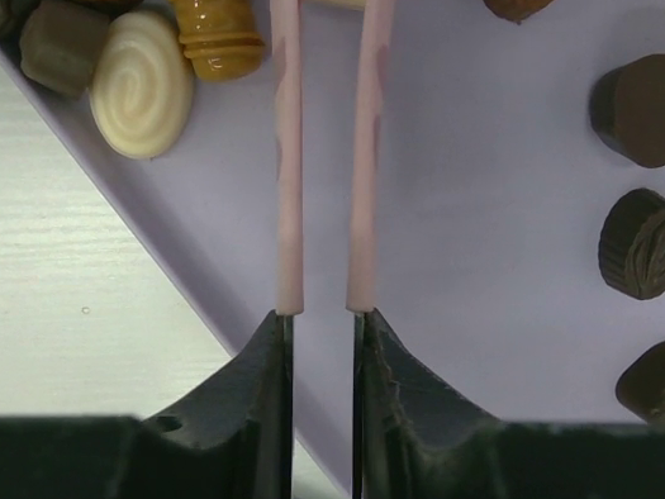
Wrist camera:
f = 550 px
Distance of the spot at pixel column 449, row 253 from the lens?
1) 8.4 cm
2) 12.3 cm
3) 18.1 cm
3
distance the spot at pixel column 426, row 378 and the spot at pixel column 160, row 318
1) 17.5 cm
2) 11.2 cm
2
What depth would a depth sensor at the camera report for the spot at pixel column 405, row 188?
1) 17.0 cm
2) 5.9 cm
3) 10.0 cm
1
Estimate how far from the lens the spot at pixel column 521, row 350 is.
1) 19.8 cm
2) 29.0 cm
1
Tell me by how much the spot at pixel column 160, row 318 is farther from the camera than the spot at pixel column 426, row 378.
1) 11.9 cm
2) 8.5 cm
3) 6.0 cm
2
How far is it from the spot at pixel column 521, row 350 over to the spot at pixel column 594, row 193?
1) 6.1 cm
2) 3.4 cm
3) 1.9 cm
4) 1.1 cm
1
